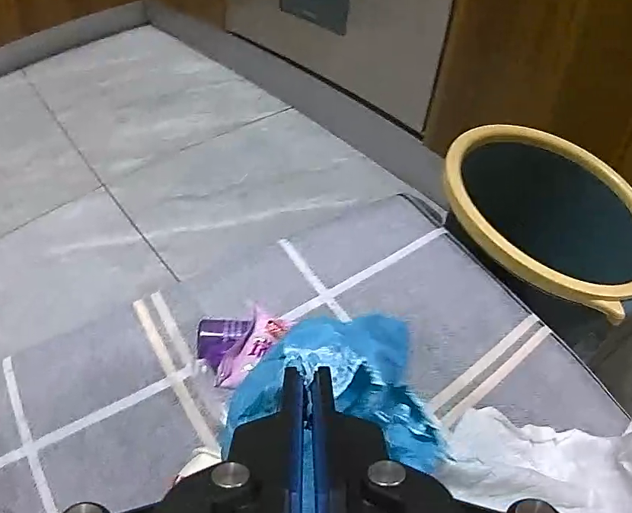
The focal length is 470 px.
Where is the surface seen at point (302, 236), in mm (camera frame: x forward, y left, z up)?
(404, 11, 17)

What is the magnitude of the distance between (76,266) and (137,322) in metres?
0.400

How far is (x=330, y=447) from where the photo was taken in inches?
3.42

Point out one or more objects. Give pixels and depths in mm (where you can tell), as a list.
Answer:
- grey rug (81, 380): 292 mm
- crumpled blue plastic bag (370, 403)

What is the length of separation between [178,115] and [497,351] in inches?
33.50

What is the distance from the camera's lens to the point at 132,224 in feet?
2.373

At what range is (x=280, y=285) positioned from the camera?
1.207 feet

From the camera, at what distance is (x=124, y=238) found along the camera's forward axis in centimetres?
70.2

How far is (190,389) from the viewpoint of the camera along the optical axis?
0.985 feet

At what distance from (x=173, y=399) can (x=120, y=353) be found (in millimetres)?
55

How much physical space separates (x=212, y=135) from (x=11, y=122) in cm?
53.0

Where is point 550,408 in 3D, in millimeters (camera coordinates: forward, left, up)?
(306, -176, -112)

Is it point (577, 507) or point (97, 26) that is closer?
point (577, 507)

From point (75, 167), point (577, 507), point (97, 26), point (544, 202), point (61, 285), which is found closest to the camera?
point (577, 507)

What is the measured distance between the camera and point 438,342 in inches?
13.50

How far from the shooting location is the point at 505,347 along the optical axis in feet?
1.120

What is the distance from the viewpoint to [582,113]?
0.519 m

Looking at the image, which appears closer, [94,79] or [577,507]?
[577,507]
